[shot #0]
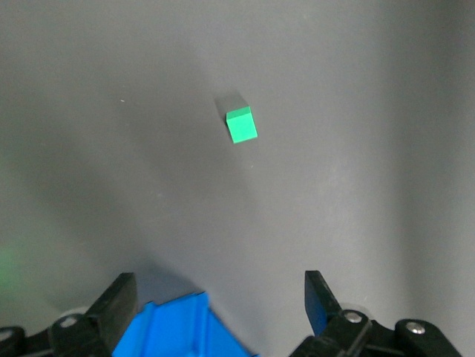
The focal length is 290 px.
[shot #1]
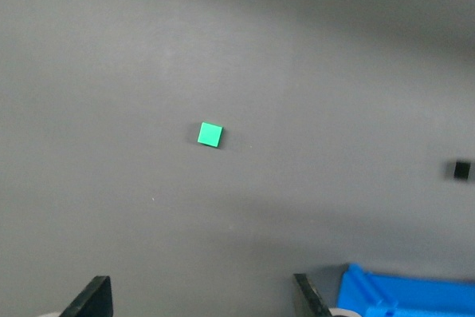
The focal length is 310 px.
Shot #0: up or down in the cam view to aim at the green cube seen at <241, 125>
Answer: Up
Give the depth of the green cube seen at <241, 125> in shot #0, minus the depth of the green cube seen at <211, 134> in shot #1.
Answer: -146mm
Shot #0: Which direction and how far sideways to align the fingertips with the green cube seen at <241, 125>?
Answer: Right 12mm
